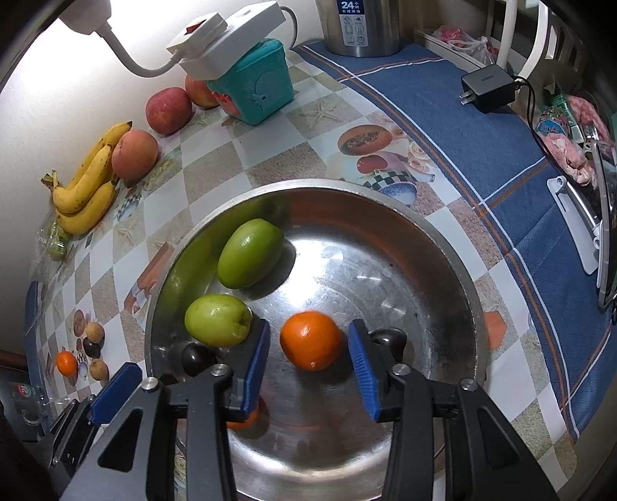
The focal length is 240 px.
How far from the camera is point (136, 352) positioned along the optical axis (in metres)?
0.185

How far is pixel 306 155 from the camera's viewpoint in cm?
20.2

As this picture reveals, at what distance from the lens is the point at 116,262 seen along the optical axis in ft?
0.725

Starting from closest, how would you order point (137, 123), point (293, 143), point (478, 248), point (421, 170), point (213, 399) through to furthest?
point (213, 399) < point (478, 248) < point (421, 170) < point (293, 143) < point (137, 123)

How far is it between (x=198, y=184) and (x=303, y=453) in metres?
0.264

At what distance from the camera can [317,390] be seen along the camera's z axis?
0.147 m

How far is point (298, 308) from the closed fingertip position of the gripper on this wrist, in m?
0.038

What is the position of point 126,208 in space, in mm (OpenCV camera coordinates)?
(-245, -76, 244)

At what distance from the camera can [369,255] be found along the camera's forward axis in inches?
6.44

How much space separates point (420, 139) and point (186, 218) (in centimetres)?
24.1

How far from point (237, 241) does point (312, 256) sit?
5.6 centimetres

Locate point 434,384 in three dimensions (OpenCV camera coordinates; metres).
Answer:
(0.048, 0.045, 0.071)

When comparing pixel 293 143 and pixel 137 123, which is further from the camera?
pixel 137 123

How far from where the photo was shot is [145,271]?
0.676 ft

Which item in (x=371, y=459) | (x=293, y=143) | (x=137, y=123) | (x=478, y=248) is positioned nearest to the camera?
(x=371, y=459)

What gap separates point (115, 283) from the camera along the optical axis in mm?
213

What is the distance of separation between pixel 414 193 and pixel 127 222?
0.323m

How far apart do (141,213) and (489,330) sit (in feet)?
1.207

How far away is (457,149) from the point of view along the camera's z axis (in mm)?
175

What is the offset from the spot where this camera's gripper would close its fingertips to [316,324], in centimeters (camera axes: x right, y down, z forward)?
(0.4, -0.6, -1.1)

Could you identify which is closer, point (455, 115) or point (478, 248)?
point (478, 248)

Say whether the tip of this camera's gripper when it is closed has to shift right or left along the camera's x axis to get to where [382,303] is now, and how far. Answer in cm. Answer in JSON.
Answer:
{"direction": "right", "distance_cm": 5.0}

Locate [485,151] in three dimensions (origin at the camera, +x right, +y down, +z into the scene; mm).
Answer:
(181, -115, 169)

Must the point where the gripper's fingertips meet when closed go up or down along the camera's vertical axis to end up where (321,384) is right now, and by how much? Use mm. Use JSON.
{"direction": "down", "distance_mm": 45}

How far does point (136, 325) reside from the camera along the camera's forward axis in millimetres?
192

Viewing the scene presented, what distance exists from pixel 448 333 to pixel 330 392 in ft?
0.289

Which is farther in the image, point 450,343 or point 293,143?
point 293,143
